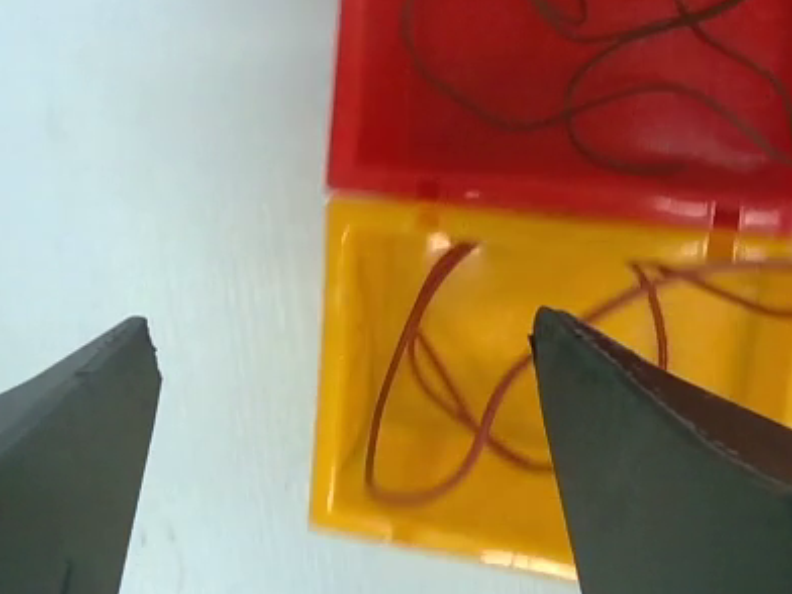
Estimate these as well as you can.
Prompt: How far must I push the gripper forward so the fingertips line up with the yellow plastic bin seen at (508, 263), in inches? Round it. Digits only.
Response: 5

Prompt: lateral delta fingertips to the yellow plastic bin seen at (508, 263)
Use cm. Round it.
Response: 7 to the right

